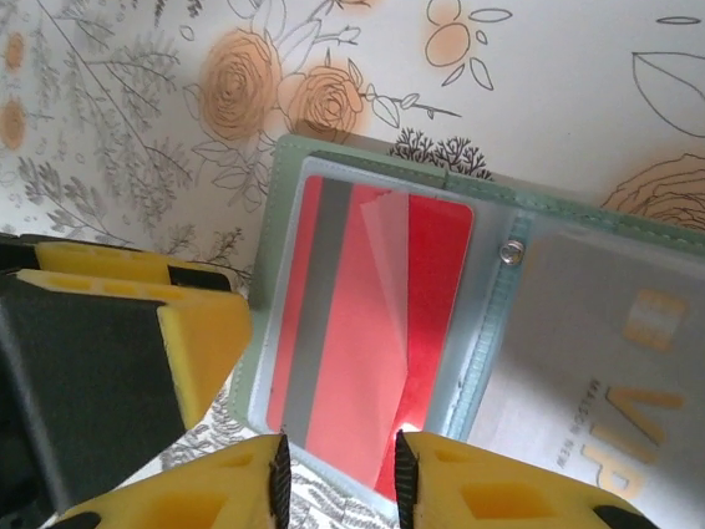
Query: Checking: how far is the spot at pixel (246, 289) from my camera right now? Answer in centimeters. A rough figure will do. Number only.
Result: 18
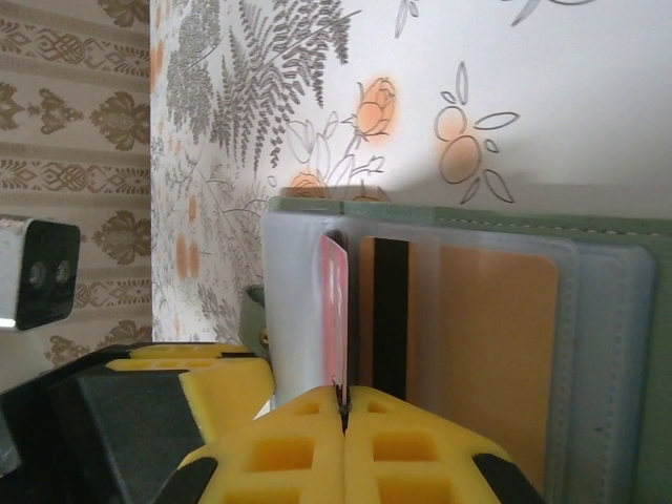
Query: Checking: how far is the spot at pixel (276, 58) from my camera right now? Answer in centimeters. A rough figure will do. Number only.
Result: 18
